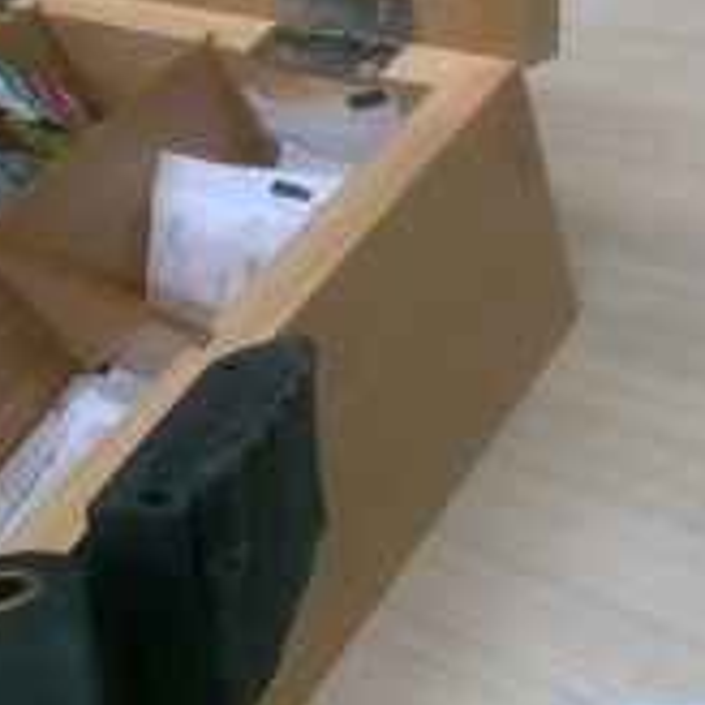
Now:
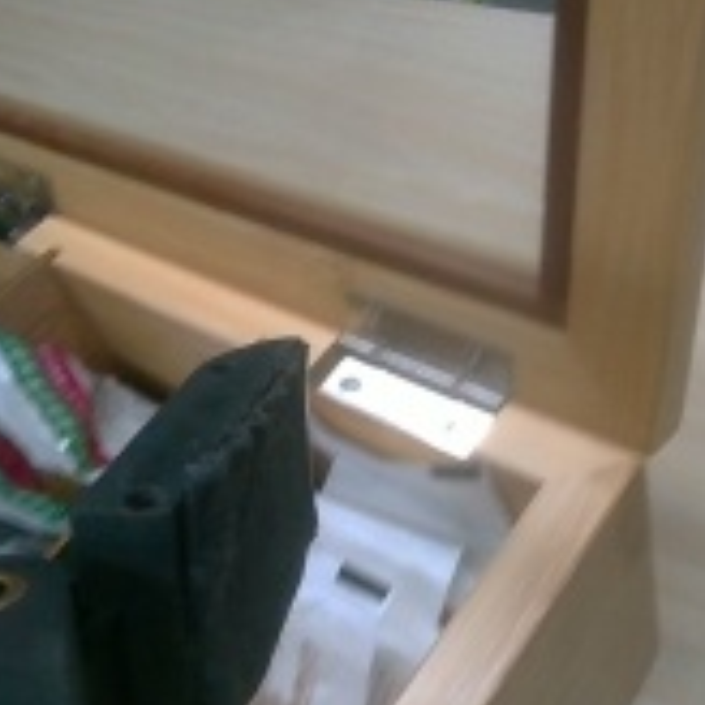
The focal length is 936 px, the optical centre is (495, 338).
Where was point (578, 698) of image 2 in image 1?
[482, 294]
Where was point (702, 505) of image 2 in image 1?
[624, 208]
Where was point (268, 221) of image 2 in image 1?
out of view
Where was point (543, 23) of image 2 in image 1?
out of view
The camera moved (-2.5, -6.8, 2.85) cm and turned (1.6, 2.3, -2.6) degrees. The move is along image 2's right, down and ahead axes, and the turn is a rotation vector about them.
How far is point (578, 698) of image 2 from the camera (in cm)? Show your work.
In image 1: (482, 294)
Lens distortion: small
With the camera's turn undone = (482, 294) rotated by (-1.6, -2.3, 2.6) degrees = (446, 319)
Parallax in y = 319 - 698 = -379 px
Pixels from centre = 319 - 338 = -19 px
Depth = (focal length × move down - pixels from centre × move ahead) / parallax = (936 × (-6.8) - (-19) × 2.85) / (-379) = (-6364.8 - (-54.15)) / (-379) = -6310.65 / (-379) = 16.7 cm
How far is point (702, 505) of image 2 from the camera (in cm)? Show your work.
In image 1: (624, 208)
Lens distortion: small
With the camera's turn undone = (624, 208) rotated by (-1.6, -2.3, 2.6) degrees = (591, 240)
Parallax in y = 240 - 505 = -265 px
Pixels from centre = 240 - 338 = -98 px
Depth = (focal length × move down - pixels from centre × move ahead) / parallax = (936 × (-6.8) - (-98) × 2.85) / (-265) = (-6364.8 - (-279.3)) / (-265) = -6085.5 / (-265) = 23.0 cm
